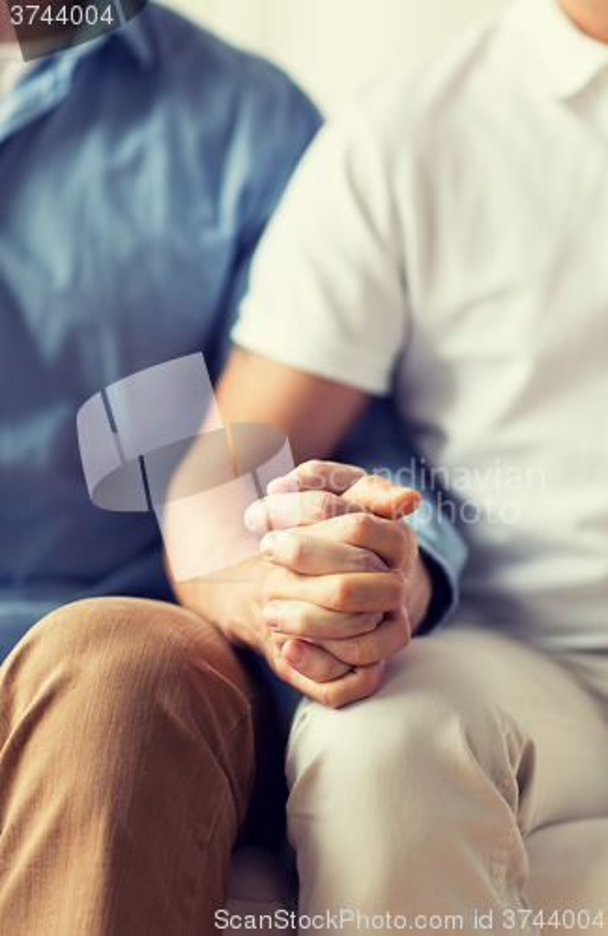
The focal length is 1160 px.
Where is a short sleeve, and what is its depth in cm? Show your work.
Location: (333, 266)
Edges: (322, 375), (352, 109)
Apparent span = √((352 - 322)² + (375 - 109)²) = 268 px
Physical span ≈ 21.0 cm
Depth = focal length × physical span / apparent span = 1160 × 21.0 / 268 = 90.9 cm
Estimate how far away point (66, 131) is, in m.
0.901
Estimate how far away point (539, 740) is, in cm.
81.8
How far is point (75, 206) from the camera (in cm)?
88.2
